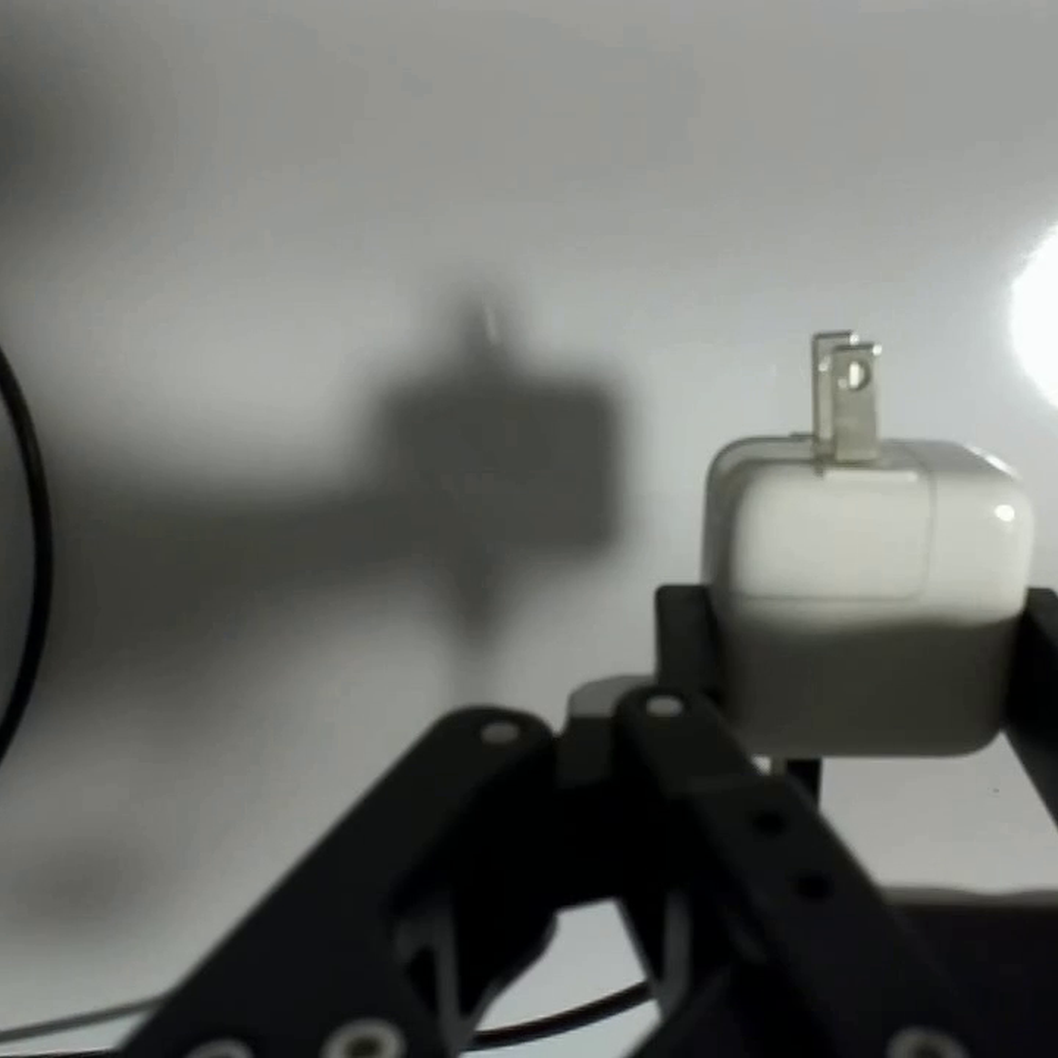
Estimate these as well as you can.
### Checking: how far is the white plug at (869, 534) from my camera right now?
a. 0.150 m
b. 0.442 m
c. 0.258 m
a. 0.150 m

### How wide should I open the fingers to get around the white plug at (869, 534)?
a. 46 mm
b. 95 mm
a. 46 mm

